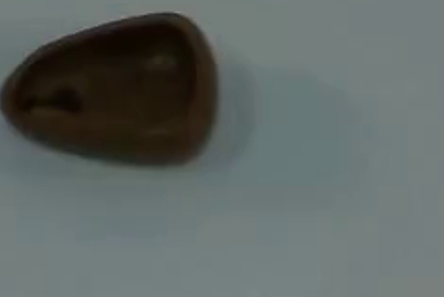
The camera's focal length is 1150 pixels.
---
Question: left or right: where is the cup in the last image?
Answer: Left

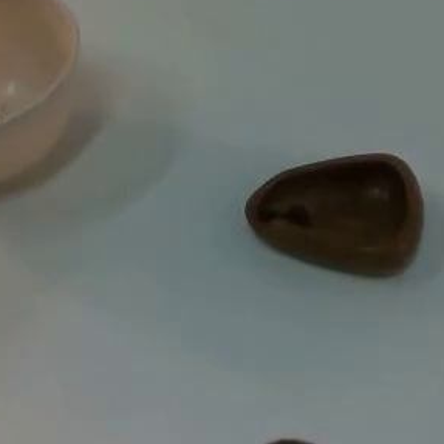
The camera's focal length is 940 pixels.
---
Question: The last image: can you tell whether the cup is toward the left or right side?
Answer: Right

